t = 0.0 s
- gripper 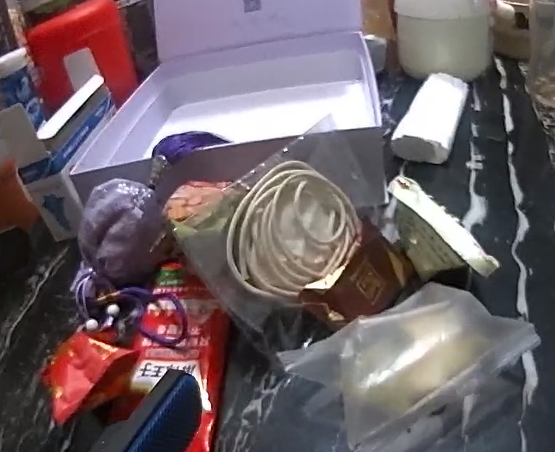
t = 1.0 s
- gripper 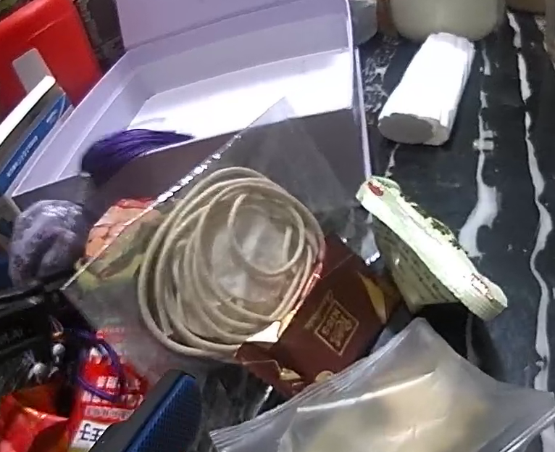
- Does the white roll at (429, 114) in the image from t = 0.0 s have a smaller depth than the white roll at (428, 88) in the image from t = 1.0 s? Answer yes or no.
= no
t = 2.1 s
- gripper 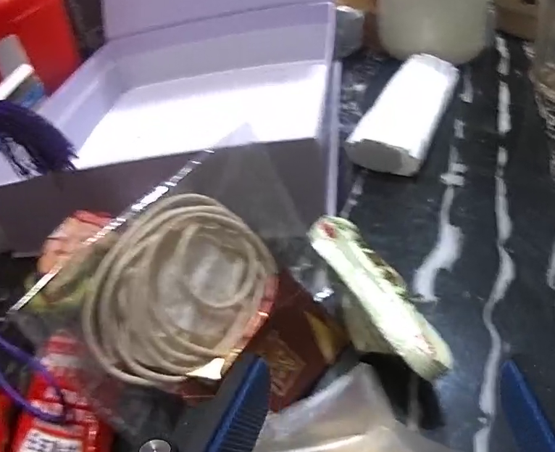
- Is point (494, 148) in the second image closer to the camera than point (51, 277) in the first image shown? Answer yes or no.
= yes
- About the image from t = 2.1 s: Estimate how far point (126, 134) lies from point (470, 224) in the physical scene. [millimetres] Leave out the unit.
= 276
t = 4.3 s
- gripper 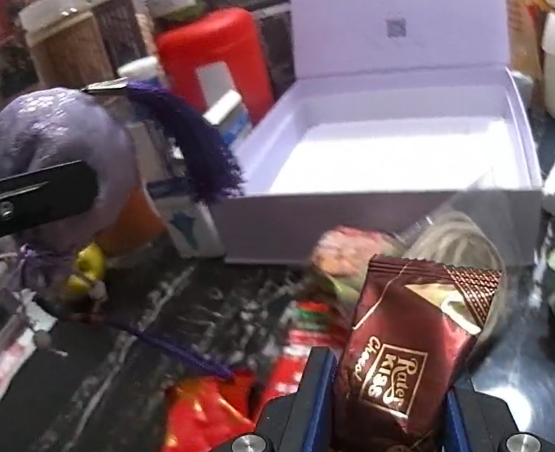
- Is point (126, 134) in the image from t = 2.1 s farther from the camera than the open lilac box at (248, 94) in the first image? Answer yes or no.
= no
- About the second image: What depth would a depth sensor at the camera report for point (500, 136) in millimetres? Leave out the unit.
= 242
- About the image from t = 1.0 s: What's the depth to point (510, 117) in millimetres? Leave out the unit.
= 253
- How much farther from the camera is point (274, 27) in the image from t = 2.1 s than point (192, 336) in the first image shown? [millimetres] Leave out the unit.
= 143
